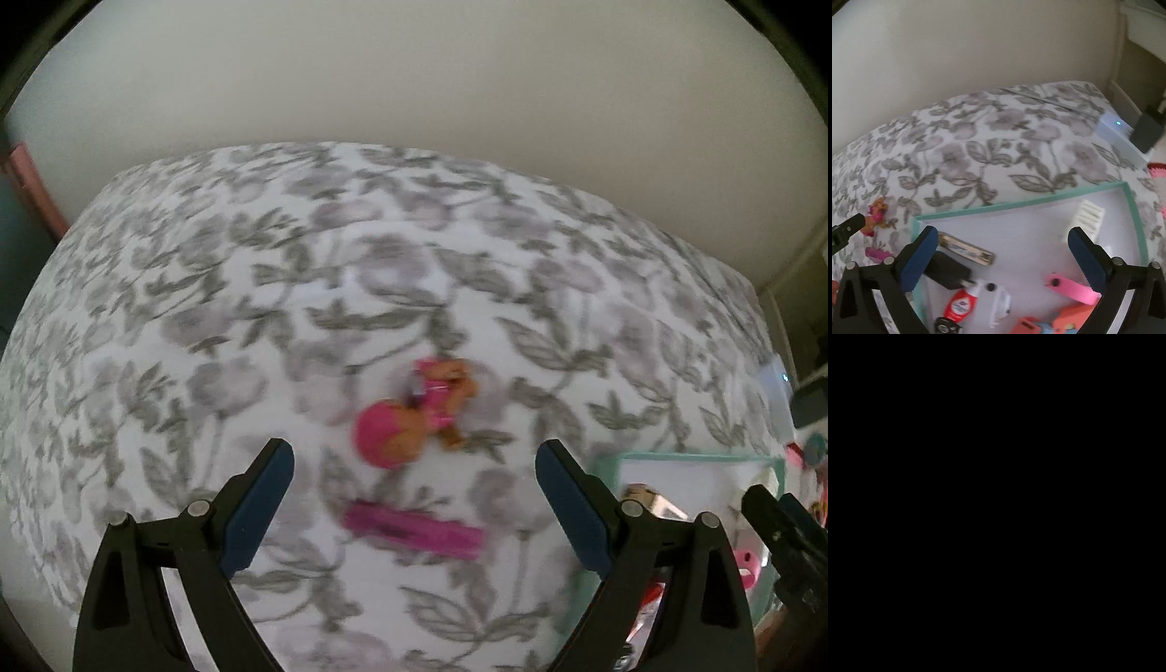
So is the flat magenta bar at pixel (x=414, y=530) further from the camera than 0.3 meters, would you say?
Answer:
no
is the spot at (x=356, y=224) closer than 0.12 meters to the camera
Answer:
no
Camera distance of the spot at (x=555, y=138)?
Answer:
It's 0.294 meters away.
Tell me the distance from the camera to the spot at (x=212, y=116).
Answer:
It's about 0.325 meters away.
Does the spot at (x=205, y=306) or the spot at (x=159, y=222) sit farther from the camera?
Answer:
Looks like the spot at (x=159, y=222).
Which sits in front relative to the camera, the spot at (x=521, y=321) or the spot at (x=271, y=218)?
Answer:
the spot at (x=521, y=321)
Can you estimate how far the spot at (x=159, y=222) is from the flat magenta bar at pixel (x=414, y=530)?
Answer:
Around 0.439 meters.
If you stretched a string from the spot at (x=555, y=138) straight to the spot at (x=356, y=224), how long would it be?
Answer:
~0.273 meters
